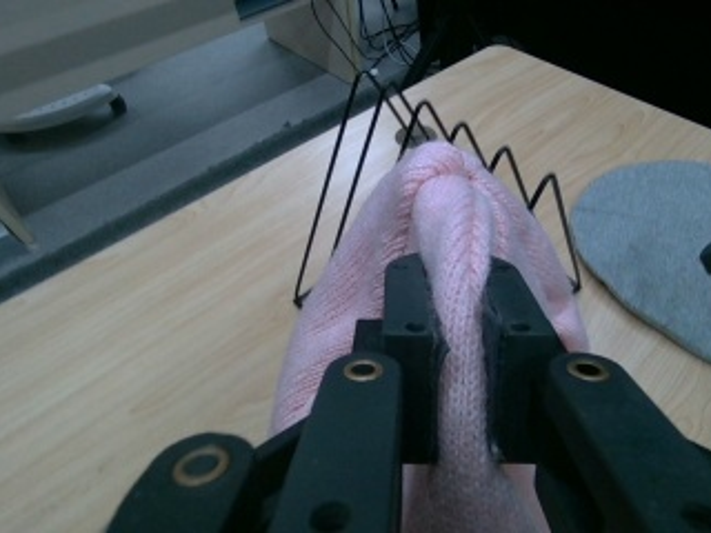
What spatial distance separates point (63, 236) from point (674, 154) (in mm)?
1458

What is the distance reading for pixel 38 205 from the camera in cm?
149.0

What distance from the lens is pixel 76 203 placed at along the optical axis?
4.849 ft

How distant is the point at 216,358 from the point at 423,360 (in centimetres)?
34.6

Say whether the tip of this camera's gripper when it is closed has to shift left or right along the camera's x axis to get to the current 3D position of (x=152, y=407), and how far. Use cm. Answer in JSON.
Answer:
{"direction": "left", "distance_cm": 17.1}

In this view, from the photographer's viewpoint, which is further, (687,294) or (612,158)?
(612,158)

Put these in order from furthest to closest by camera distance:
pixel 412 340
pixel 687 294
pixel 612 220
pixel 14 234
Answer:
pixel 14 234 → pixel 612 220 → pixel 687 294 → pixel 412 340

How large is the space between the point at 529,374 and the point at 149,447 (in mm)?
346

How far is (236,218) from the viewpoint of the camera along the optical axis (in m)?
0.501

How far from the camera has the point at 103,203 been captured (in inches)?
57.71

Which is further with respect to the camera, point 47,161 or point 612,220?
point 47,161

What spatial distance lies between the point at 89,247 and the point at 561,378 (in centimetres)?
148.7

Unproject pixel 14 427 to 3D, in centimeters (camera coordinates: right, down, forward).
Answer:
(-25.0, 11.9, 37.7)

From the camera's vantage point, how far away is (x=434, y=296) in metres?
0.094

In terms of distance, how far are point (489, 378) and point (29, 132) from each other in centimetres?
205.5

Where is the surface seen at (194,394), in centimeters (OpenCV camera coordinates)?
(-12.1, 9.7, 37.8)

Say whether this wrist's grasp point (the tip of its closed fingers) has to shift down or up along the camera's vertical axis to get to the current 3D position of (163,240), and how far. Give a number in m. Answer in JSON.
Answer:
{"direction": "up", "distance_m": 0.033}

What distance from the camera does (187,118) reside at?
5.627 feet

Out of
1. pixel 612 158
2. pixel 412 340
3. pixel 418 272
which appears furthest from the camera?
pixel 612 158

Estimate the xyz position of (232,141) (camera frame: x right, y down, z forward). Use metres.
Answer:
(-0.394, -0.408, 1.605)

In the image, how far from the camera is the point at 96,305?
0.447 meters

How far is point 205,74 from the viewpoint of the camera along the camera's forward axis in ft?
6.241

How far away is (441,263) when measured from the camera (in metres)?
0.099

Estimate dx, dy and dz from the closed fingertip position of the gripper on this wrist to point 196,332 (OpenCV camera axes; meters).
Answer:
(-0.151, 0.047, 0.303)

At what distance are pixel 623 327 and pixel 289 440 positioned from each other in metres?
0.375

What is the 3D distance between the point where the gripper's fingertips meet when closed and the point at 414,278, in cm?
1.9

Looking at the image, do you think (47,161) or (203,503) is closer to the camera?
(203,503)
